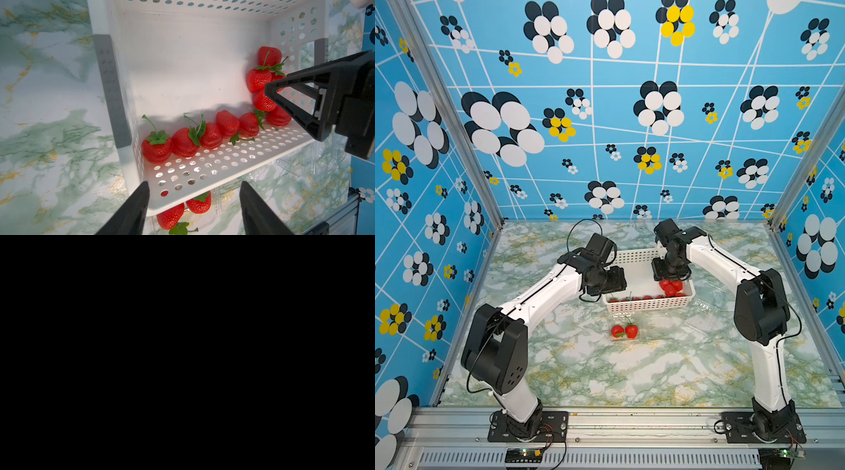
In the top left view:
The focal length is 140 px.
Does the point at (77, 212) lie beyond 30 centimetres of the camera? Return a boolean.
false
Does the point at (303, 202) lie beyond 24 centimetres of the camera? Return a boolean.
true
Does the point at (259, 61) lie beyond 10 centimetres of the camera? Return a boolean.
true
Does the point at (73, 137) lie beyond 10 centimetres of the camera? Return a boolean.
true
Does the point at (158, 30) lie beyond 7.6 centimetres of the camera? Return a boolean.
true
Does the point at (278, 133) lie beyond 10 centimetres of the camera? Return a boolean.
true
